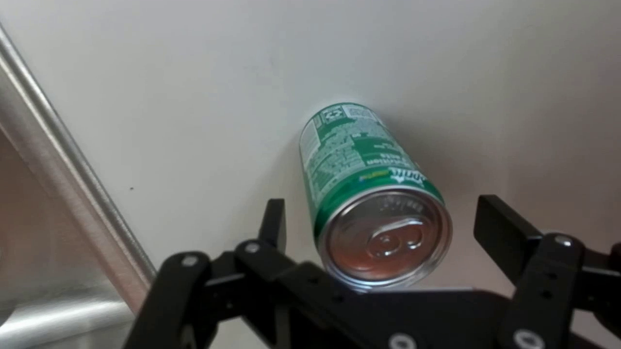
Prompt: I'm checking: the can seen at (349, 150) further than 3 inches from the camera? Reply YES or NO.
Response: YES.

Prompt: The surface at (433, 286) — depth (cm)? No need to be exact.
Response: 31 centimetres.

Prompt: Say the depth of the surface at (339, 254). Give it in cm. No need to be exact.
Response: 15 centimetres.

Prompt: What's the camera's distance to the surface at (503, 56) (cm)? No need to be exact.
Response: 22 centimetres.

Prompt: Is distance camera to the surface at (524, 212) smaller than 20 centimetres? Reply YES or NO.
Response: NO.

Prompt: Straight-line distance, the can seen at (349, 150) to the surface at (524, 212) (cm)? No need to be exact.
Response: 19 centimetres.

